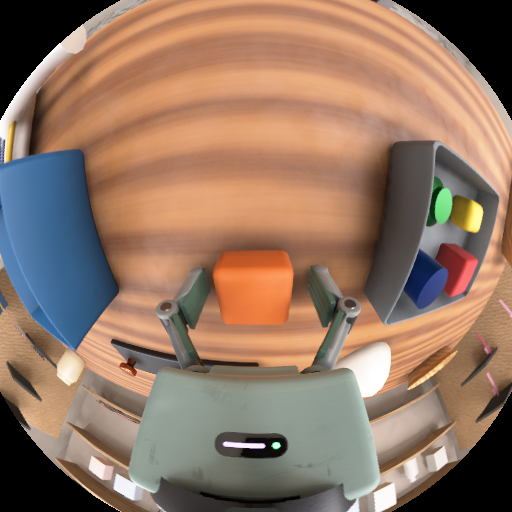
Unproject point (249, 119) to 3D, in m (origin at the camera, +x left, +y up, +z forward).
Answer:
(0.004, 0.084, 0.085)

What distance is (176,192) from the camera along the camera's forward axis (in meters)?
0.11

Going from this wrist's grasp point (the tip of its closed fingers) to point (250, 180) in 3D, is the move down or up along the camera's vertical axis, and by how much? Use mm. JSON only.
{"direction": "up", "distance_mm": 69}

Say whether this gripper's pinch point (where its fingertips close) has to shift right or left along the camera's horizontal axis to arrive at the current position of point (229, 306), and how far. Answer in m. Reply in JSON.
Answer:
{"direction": "left", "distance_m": 0.019}

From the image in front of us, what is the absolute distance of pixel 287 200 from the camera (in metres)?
0.11

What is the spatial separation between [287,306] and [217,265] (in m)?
0.05

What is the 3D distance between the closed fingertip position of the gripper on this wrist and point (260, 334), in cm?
7.4

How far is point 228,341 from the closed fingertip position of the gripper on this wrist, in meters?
0.10

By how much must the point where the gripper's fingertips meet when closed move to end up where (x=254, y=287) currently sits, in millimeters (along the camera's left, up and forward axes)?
(2, 2, -32)

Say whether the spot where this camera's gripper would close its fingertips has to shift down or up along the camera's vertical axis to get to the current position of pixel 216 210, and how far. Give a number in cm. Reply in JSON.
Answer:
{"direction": "up", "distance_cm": 5.2}

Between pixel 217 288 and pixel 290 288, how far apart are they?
0.148 ft

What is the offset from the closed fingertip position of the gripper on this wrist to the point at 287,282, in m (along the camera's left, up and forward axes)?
(-0.017, 0.005, -0.033)

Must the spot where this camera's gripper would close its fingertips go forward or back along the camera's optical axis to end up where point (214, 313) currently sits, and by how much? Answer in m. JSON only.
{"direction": "forward", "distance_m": 0.025}

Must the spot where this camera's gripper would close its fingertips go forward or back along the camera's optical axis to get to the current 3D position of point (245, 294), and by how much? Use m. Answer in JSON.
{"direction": "back", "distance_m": 0.029}

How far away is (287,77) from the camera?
0.224 ft

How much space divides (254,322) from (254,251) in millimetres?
50

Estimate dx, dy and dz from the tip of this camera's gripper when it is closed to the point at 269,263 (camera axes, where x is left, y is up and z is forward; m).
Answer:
(-0.007, 0.016, -0.029)

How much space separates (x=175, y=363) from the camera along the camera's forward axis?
7.90 inches

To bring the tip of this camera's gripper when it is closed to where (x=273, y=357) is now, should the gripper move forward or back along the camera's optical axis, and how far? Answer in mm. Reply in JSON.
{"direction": "forward", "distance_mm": 64}

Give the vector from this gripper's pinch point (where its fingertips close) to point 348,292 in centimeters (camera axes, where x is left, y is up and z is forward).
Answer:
(-8.5, -1.3, 1.1)
